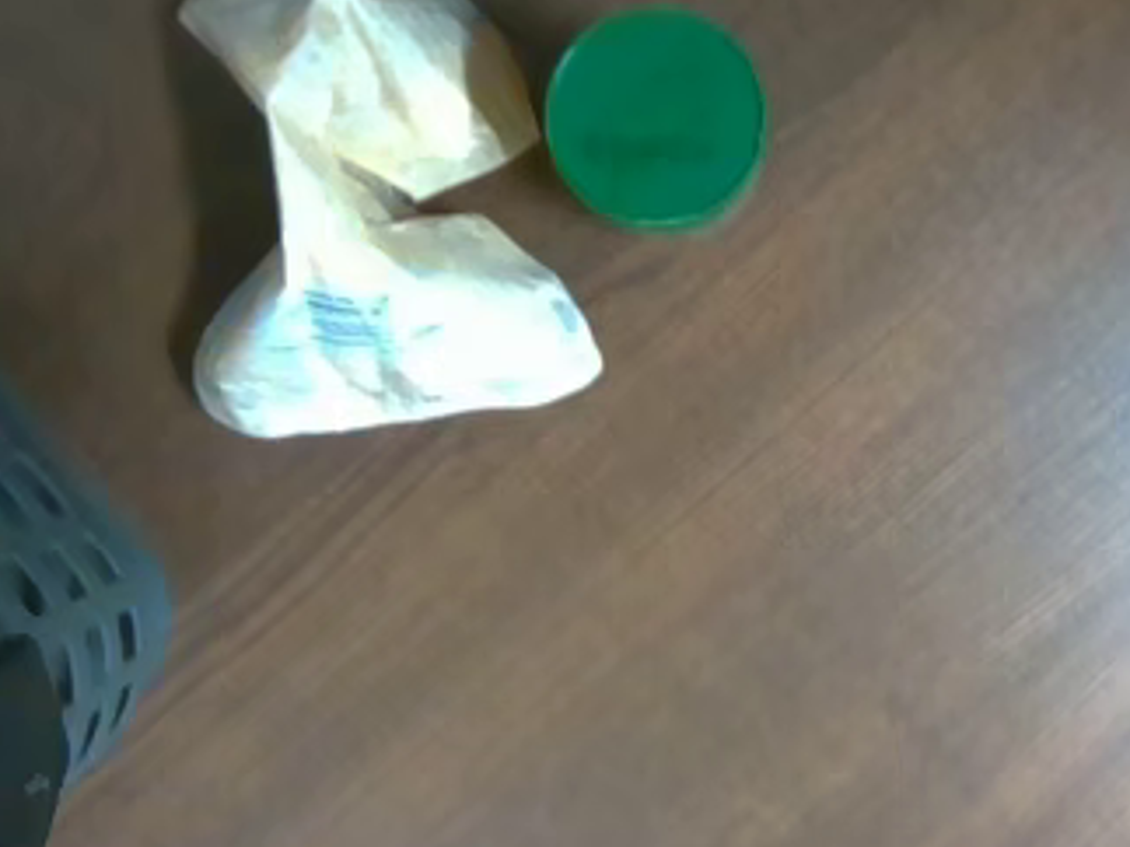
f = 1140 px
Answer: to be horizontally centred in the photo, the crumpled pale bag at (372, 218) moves right.
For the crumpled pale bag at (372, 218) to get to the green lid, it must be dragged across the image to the right.
